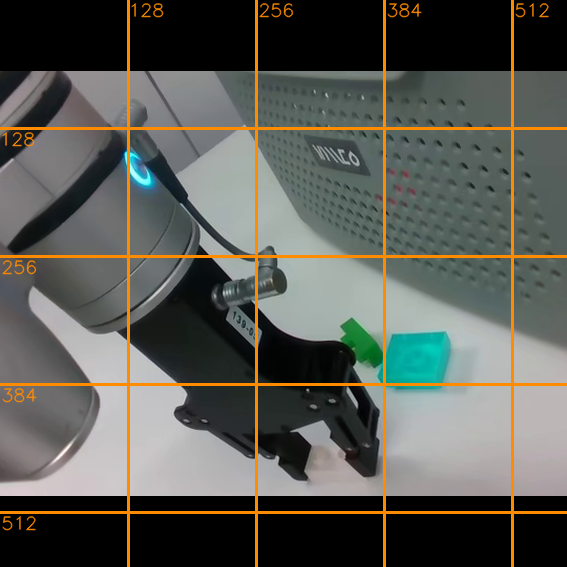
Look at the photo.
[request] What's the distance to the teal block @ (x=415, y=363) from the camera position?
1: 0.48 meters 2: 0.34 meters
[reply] 2
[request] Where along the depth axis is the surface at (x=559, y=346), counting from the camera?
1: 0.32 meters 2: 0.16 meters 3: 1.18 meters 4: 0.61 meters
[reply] 1
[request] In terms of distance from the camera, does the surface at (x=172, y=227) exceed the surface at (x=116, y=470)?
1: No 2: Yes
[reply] 1
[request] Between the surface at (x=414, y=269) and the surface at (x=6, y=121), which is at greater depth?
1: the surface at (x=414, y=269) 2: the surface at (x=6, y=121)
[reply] 1
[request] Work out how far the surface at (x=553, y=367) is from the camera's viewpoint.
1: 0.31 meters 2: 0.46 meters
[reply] 1
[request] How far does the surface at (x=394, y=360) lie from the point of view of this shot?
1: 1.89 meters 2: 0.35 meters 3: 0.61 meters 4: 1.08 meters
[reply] 2
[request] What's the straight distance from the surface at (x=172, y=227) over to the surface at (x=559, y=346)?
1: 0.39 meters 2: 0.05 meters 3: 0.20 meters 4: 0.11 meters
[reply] 3
